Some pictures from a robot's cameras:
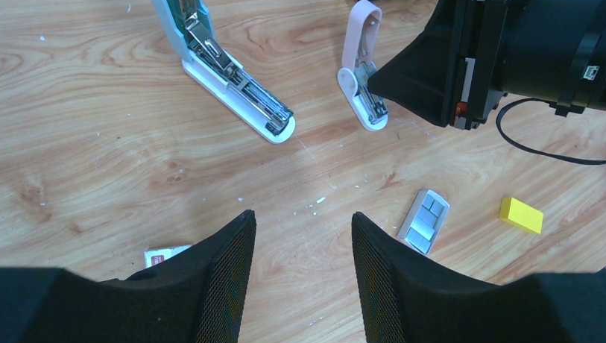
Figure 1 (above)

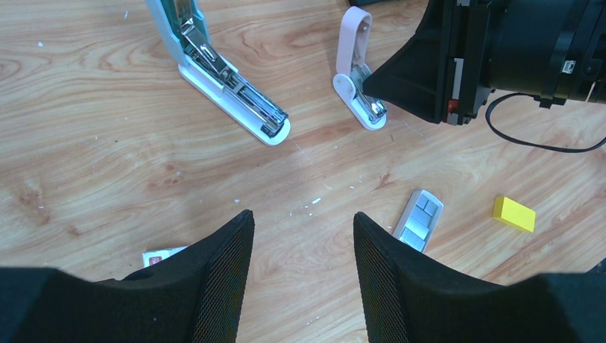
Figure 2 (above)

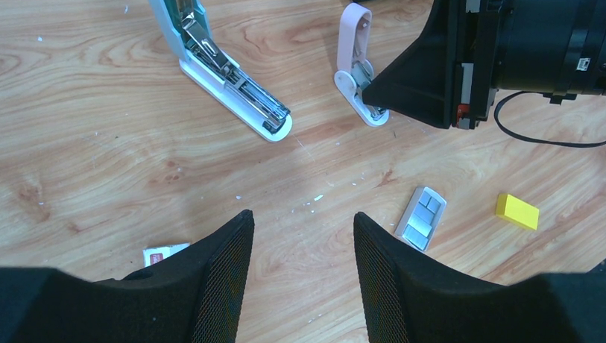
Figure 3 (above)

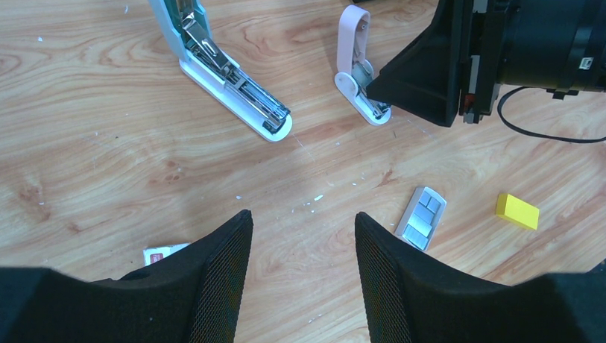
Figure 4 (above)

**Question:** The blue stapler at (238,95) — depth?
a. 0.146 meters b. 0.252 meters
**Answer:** b

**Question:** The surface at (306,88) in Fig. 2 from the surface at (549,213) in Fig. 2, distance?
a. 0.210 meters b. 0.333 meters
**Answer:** b

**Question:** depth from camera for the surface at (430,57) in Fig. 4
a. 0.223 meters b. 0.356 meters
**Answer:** a

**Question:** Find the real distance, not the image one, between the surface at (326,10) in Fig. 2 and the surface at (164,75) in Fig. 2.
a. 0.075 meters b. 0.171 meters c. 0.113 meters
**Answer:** b

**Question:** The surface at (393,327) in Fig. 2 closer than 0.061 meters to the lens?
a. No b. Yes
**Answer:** a

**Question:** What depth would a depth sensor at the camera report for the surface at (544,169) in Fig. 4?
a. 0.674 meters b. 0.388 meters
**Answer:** b

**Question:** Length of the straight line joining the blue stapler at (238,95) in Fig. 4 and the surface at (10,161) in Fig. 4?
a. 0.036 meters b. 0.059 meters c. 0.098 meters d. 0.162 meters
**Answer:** d

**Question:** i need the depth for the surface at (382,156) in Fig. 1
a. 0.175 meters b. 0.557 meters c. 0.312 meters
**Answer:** c

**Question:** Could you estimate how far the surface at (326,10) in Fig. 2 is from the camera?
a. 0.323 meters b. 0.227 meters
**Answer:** a

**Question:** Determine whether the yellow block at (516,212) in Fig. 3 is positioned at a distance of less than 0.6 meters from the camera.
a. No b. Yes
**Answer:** b

